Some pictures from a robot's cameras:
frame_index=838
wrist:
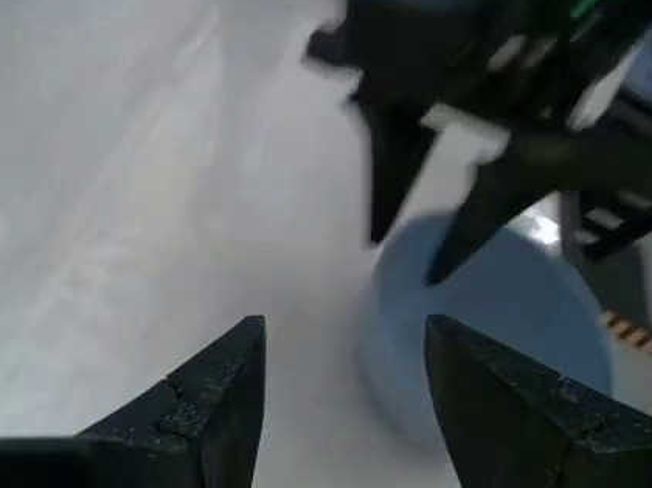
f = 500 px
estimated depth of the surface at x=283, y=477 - 10.9 inches
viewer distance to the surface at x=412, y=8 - 6.6 inches
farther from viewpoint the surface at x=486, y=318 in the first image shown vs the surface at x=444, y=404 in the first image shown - the surface at x=486, y=318 in the first image shown
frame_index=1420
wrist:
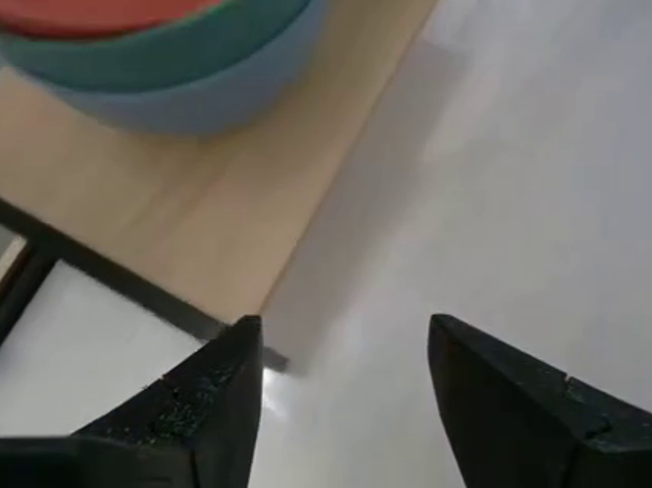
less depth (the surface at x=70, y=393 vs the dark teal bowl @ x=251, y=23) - the dark teal bowl @ x=251, y=23
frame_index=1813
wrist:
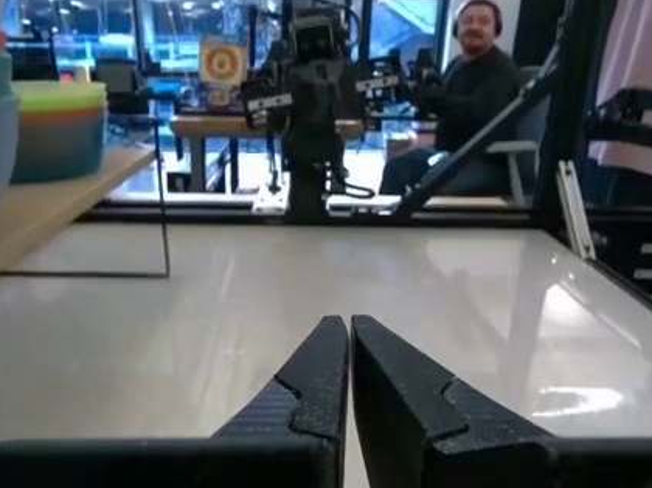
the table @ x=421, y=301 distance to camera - 22.0 inches
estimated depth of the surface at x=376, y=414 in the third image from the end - 12.6 inches
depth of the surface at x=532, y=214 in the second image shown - 15.7 inches
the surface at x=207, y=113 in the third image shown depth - 88.1 inches
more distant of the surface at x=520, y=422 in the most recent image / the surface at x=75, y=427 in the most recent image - the surface at x=75, y=427 in the most recent image
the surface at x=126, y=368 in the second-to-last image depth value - 14.8 inches
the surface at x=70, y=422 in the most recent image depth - 13.8 inches
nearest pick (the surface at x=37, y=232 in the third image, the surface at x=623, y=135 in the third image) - the surface at x=37, y=232 in the third image
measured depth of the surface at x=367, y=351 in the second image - 14.7 inches
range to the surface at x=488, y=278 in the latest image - 24.7 inches
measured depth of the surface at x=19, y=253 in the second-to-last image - 15.5 inches
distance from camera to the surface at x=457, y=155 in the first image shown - 19.7 inches
